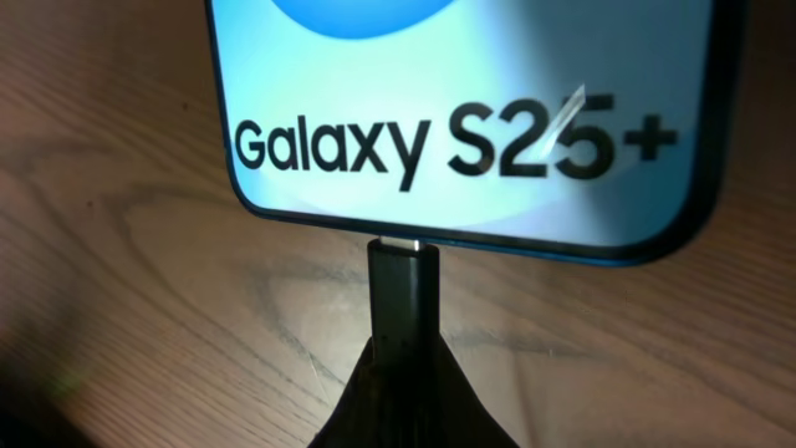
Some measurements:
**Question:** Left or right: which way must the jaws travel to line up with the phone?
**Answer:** The answer is right.

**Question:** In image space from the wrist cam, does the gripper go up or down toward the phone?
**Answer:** Up.

